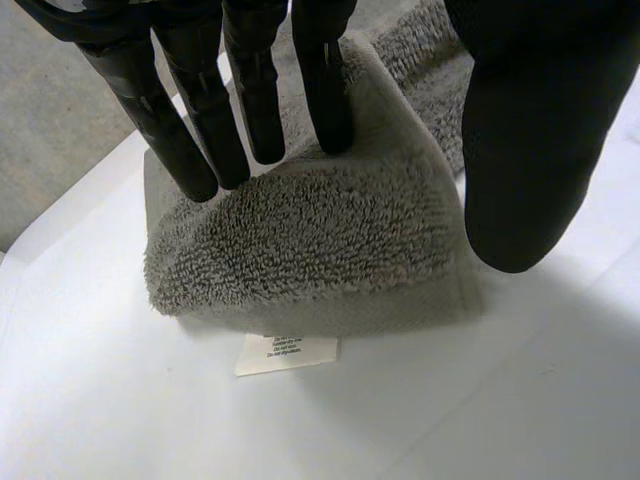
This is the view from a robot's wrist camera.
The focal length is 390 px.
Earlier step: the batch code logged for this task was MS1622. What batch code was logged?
MS1622
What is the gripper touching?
It appears to be touching the grey cloth.
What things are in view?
Black robot fingers, grey terry cloth, a white tag, a white surface and a grey floor.
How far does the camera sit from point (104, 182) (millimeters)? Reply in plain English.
Its depth is about 448 millimeters.
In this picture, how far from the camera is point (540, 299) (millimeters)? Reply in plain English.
Looks like 115 millimeters.
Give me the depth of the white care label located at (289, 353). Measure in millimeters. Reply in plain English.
Close to 150 millimeters.
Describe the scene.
A black robotic hand reaches over grey terry cloth lying on a white surface. A small white tag with printed text sticks out from under the cloth's edge. A grey floor is visible in the upper left.
